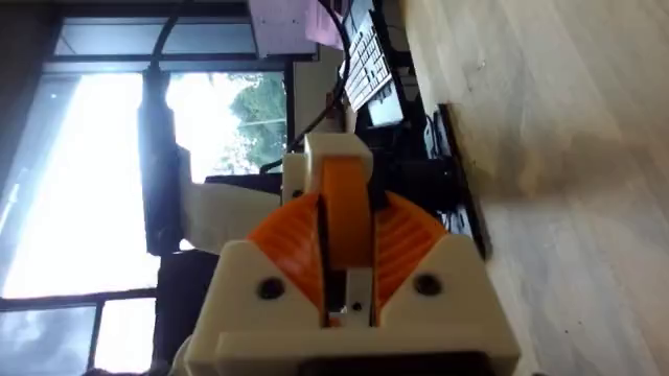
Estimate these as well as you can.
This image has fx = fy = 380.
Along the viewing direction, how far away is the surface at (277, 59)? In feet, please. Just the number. 6.2
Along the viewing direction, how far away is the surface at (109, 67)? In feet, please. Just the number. 9.0
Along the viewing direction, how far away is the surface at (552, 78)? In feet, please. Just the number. 0.9
